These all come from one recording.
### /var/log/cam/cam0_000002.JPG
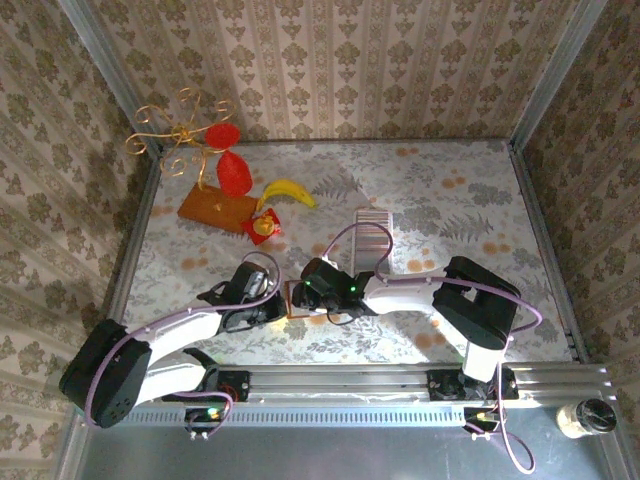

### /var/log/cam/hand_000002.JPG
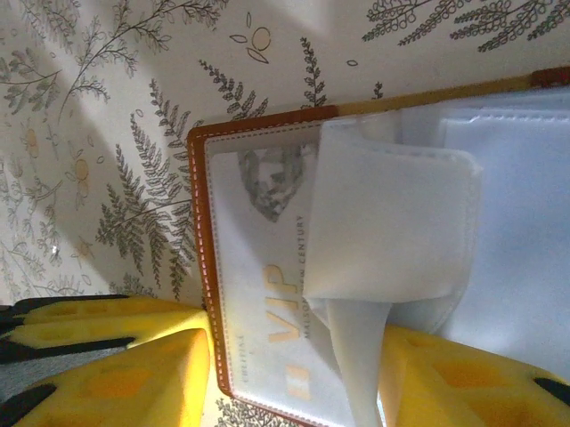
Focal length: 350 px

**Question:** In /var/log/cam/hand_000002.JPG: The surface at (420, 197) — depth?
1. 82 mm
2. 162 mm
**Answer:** 1

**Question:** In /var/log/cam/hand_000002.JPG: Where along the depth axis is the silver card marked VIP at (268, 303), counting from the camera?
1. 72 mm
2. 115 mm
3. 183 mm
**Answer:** 2

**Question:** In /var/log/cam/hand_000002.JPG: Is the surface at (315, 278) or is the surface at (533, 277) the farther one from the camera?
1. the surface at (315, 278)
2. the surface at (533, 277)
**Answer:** 1

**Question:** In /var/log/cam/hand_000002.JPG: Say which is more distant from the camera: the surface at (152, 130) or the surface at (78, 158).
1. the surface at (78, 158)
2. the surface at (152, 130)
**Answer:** 1

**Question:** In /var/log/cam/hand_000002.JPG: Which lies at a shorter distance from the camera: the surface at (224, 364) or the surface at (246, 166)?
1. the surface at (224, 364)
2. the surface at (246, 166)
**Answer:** 2

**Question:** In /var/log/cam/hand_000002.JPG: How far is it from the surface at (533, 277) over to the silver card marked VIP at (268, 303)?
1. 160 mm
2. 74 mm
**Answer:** 2

